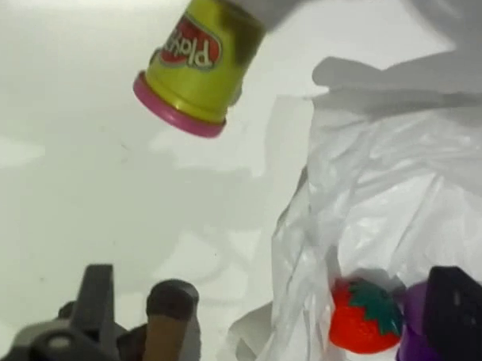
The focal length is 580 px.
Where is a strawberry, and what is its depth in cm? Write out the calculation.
Position in the image: (365, 327)
Edges: (363, 353), (368, 281)
Apparent span = √((368 - 363)² + (353 - 281)²) = 72 px
True span ≈ 4.4 cm
Distance from the camera = focal length · true span / apparent span = 580 · 4.4 / 72 = 35.4 cm
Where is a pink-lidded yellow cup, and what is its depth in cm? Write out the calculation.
Position in the image: (185, 88)
Edges: (169, 122), (235, 5)
Apparent span = √((235 - 169)² + (122 - 5)²) = 134 px
True span ≈ 6.0 cm
Distance from the camera = focal length · true span / apparent span = 580 · 6.0 / 134 = 26.0 cm
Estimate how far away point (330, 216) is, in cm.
30.0
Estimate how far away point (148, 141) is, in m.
0.337
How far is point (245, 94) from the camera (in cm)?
31.3
